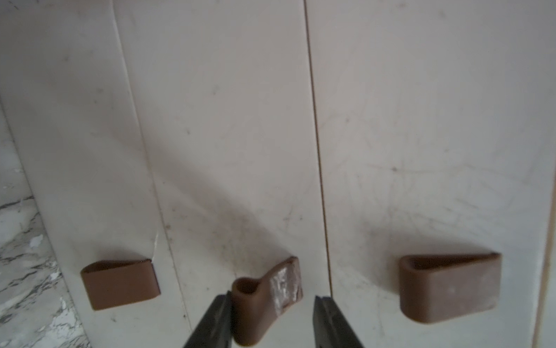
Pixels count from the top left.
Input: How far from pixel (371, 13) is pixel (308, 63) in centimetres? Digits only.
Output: 2.4
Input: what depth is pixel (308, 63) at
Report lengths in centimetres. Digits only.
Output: 8.4
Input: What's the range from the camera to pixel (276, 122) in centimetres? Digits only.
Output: 9.2
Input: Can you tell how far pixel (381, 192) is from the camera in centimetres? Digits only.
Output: 9.0
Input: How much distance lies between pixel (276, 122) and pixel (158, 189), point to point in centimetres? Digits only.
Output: 6.4
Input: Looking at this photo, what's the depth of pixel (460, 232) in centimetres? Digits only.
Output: 8.9
